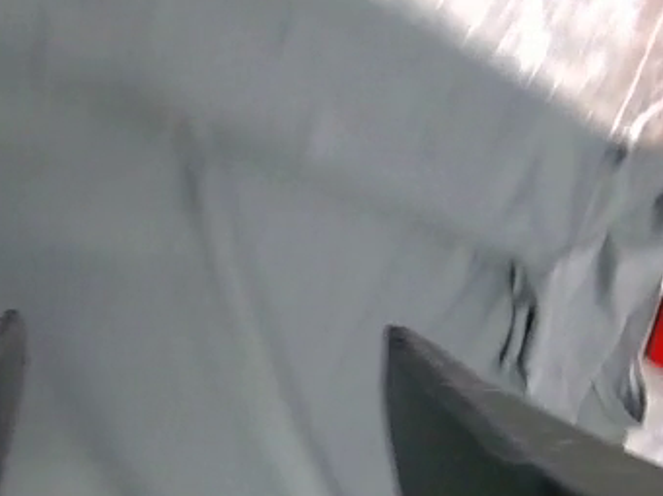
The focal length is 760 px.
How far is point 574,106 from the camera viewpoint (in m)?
0.476

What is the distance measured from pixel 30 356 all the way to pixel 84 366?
0.90 inches

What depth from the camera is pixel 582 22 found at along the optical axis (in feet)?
1.511

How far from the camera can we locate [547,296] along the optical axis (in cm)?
46.9

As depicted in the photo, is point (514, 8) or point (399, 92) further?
point (514, 8)

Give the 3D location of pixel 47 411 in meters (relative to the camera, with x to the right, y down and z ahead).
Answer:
(-0.105, 0.061, 0.272)

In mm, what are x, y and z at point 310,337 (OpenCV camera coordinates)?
(-11, 42, 359)

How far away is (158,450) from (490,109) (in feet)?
0.798

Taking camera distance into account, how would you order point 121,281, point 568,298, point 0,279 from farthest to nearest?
point 568,298 → point 121,281 → point 0,279

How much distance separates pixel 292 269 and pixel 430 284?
10.1 cm

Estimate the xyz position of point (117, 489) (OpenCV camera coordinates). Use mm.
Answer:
(-87, 99, 302)

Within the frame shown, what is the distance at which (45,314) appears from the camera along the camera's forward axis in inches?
10.33

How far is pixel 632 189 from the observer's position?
1.657 ft

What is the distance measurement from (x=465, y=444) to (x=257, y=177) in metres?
0.228

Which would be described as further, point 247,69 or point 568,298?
point 568,298

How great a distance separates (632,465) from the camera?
0.284ft

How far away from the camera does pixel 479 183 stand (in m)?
0.420

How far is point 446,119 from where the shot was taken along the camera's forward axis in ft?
1.281

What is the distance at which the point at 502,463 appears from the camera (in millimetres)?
87

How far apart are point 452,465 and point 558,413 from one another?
456mm

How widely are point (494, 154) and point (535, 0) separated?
85 millimetres

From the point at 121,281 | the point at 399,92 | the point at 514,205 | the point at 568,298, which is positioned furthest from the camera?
the point at 568,298

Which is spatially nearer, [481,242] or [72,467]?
[72,467]
